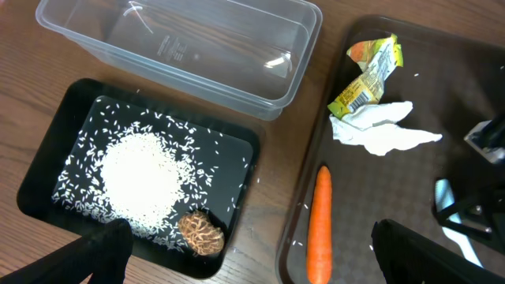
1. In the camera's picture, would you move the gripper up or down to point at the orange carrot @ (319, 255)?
down
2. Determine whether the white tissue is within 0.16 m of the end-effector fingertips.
no
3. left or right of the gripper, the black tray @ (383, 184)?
right
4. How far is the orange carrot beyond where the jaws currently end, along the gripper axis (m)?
0.141 m
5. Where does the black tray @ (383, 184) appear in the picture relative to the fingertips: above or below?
above
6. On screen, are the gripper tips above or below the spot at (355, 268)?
above
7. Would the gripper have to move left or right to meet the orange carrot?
right
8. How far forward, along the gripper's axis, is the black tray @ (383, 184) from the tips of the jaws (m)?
0.212 m
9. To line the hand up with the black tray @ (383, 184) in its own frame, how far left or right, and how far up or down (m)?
0.172 m right; 0.130 m down
